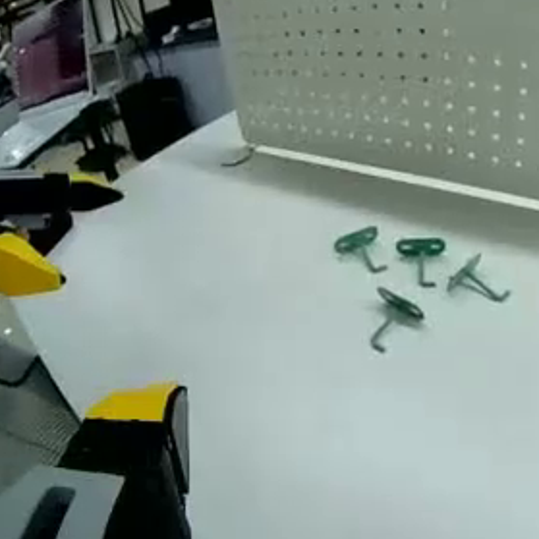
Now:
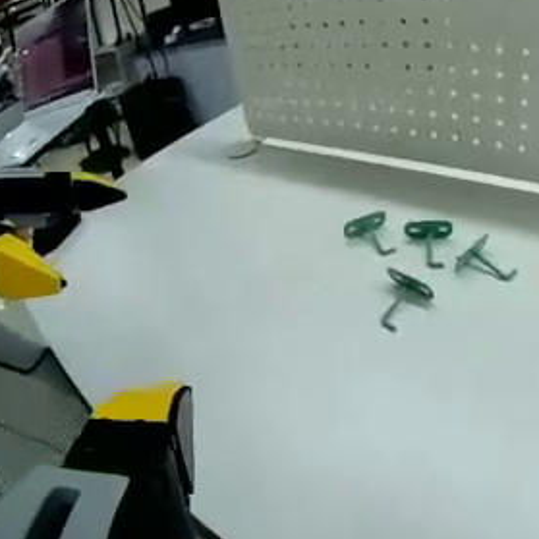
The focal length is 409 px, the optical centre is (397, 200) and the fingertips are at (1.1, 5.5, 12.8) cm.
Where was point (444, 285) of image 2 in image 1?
[435, 305]
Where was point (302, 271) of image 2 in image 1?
[293, 285]
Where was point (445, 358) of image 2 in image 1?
[435, 380]
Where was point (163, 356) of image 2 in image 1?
[157, 361]
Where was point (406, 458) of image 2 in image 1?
[396, 479]
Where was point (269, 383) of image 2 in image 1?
[259, 397]
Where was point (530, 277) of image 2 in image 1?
[524, 297]
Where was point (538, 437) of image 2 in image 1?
[530, 458]
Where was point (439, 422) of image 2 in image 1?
[429, 444]
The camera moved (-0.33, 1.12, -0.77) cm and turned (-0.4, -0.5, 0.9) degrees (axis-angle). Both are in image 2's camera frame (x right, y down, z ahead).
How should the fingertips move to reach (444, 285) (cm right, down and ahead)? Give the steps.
Same point in image 1: (435, 305)
Lens distortion: too large to triangulate
Depth ≈ 32.8 cm
Right of the camera ≈ 3.8 cm
Down from the camera ≈ 7.0 cm
Offset = (right, down, depth) − fingertips = (3.8, 7.0, 32.8) − (1.1, 5.5, 12.8) = (2.7, 1.5, 20.0) cm
Between the fingers? no
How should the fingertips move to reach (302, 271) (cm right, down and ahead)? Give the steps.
Same point in image 1: (293, 285)
Lens distortion: too large to triangulate
Depth ≈ 35.9 cm
Right of the camera ≈ -8.6 cm
Down from the camera ≈ 6.4 cm
Offset = (right, down, depth) − fingertips = (-8.6, 6.4, 35.9) − (1.1, 5.5, 12.8) = (-9.7, 0.9, 23.1) cm
Between the fingers? no
